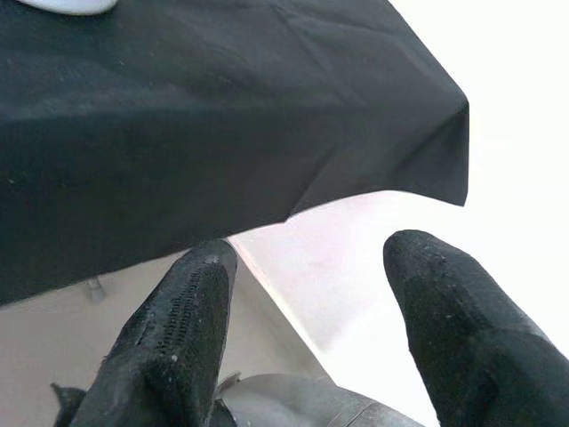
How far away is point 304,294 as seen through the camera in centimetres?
86.7

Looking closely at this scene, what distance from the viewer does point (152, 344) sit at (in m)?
0.062

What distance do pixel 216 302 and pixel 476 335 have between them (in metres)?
0.049

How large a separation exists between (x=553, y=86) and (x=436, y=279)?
1.534ft

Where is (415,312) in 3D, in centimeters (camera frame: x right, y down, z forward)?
(2.8, 2.2, 8.0)

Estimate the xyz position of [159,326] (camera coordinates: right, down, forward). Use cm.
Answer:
(-2.3, 2.0, 6.5)

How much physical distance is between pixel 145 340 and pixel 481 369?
0.056 metres

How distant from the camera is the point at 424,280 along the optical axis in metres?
0.078

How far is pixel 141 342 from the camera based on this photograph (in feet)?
0.204

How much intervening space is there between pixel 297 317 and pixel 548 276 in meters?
0.572

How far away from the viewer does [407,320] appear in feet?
0.277

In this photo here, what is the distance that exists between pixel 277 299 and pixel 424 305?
89.2 centimetres

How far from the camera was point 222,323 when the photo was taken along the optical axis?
0.083 metres

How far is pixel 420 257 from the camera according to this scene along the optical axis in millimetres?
83

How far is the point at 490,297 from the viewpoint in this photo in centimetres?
6.6

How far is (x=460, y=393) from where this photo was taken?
6.4 cm

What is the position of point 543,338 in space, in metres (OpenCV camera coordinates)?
(0.042, 0.020, 0.059)
